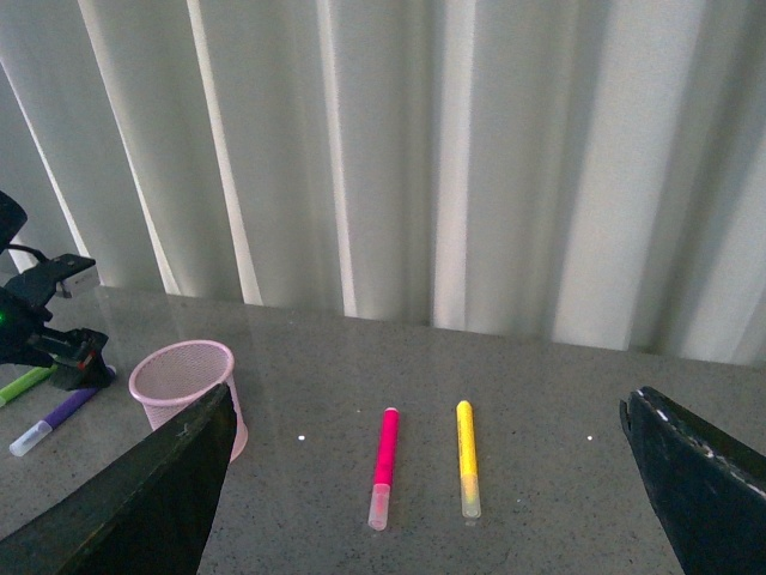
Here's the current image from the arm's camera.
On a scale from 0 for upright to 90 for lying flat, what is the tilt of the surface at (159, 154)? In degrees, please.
approximately 3°

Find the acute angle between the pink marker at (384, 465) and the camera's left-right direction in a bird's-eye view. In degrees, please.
approximately 84°

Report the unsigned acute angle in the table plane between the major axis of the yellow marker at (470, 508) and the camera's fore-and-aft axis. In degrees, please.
approximately 6°

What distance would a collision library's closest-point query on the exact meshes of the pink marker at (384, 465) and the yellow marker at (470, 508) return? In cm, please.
approximately 6 cm

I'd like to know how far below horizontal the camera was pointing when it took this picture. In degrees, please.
approximately 28°

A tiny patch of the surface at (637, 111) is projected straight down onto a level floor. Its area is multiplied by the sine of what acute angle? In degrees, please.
approximately 2°

